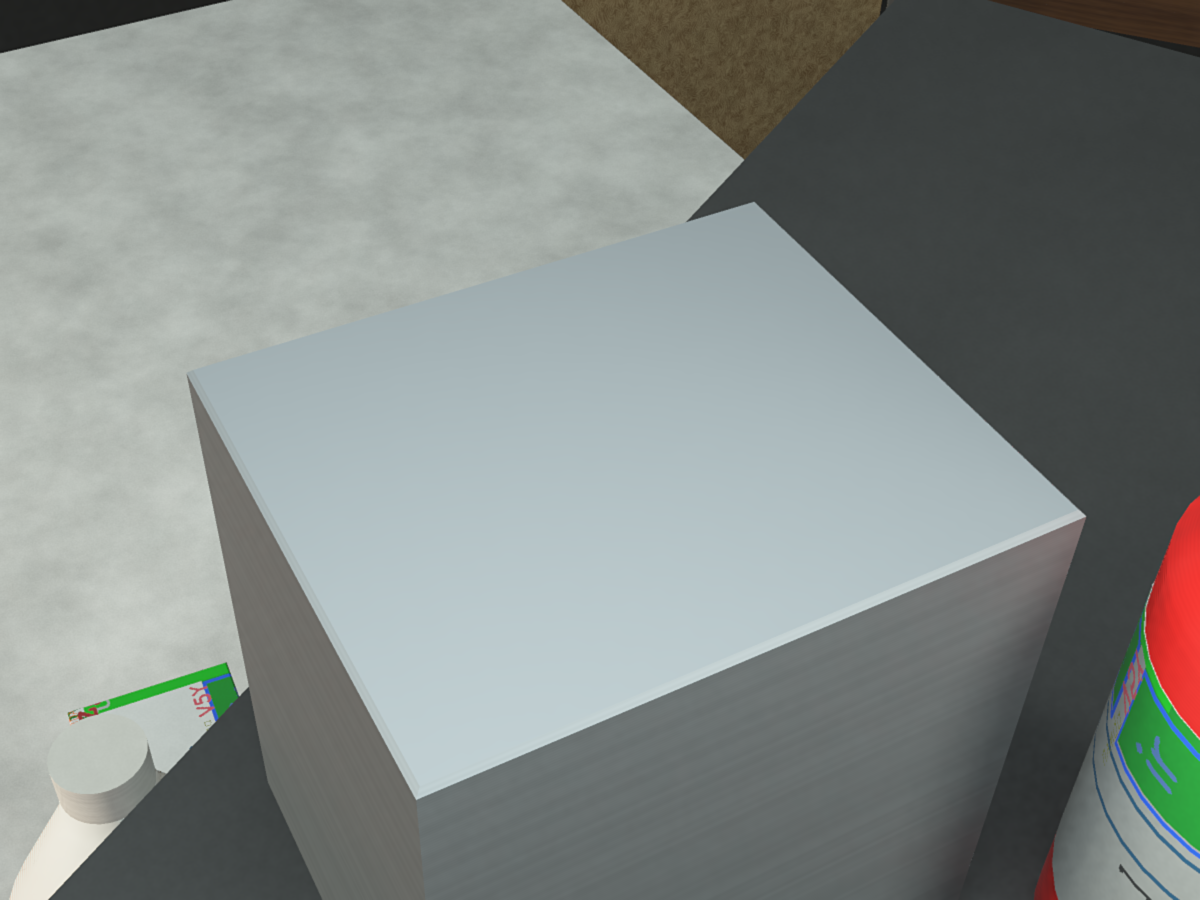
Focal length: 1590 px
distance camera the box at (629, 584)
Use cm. About 18.1 centimeters.
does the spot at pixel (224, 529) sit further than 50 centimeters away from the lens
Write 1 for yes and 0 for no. 0
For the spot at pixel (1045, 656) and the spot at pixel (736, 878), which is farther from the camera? The spot at pixel (1045, 656).
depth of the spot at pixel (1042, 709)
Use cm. About 28.6 centimeters.
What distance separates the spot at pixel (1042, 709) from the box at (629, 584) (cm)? About 13.4 centimeters.
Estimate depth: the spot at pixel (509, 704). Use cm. About 16.8 centimeters.
